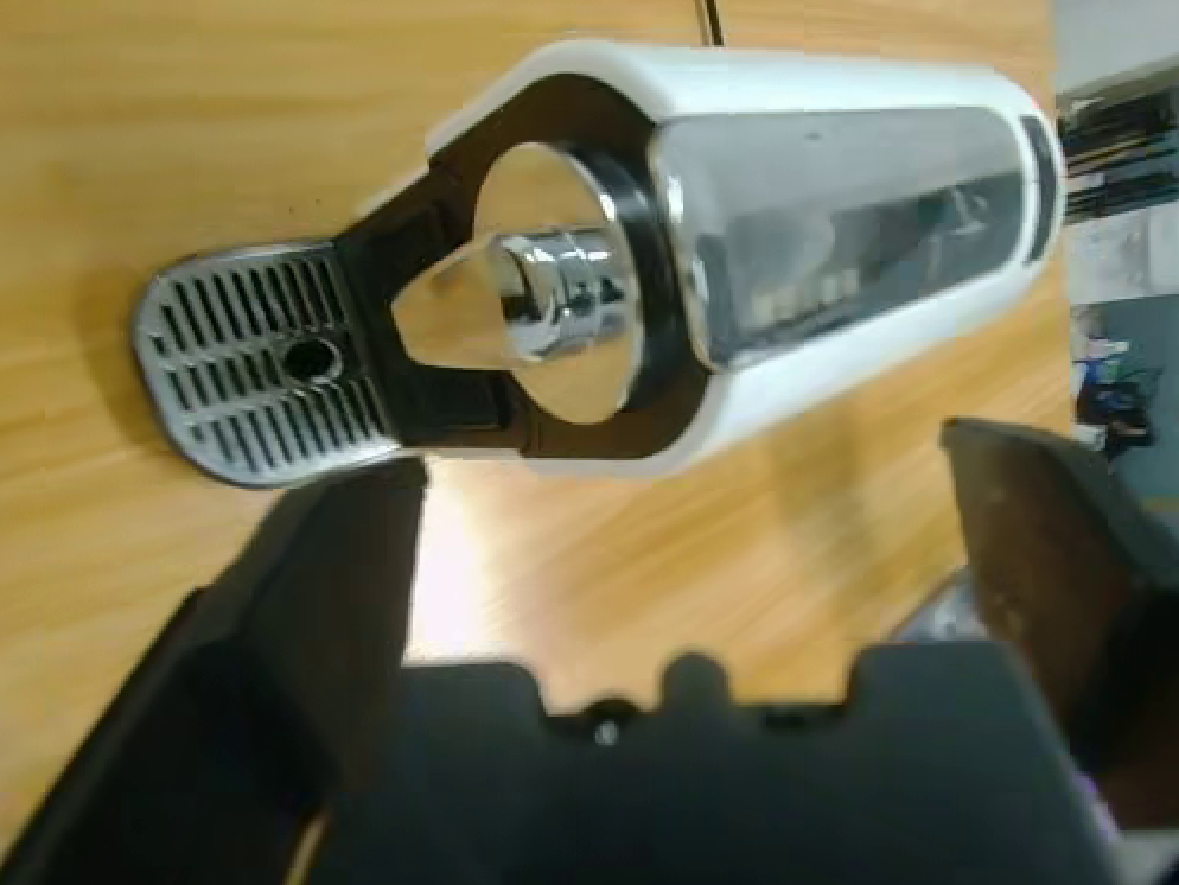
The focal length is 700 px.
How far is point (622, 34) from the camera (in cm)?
39.0
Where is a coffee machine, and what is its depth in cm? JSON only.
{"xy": [648, 250], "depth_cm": 15.0}
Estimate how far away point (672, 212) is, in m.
0.144
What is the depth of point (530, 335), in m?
0.156
